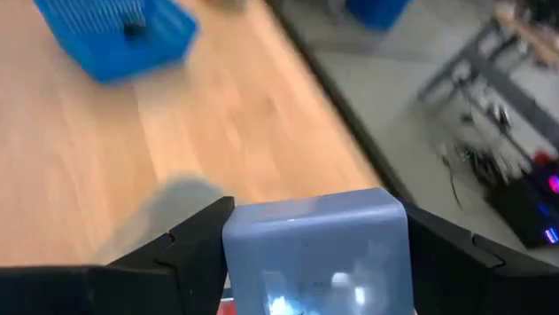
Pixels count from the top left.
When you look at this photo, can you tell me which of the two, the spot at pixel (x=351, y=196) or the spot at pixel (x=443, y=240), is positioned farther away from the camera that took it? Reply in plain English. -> Of the spot at pixel (x=351, y=196) and the spot at pixel (x=443, y=240), the more remote from the camera is the spot at pixel (x=351, y=196).
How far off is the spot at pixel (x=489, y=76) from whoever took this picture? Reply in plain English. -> The depth of the spot at pixel (x=489, y=76) is 215.3 cm.
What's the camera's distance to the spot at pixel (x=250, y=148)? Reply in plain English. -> The distance from the camera to the spot at pixel (x=250, y=148) is 36.9 cm.
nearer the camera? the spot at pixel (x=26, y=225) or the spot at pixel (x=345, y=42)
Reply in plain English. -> Between the spot at pixel (x=26, y=225) and the spot at pixel (x=345, y=42), the one that comes first in depth is the spot at pixel (x=26, y=225).
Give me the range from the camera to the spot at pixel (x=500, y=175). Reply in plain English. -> The z-distance from the camera to the spot at pixel (x=500, y=175) is 205.3 cm.
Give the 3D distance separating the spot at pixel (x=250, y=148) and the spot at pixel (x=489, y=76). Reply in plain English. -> The direct distance between the spot at pixel (x=250, y=148) and the spot at pixel (x=489, y=76) works out to 249.9 cm.
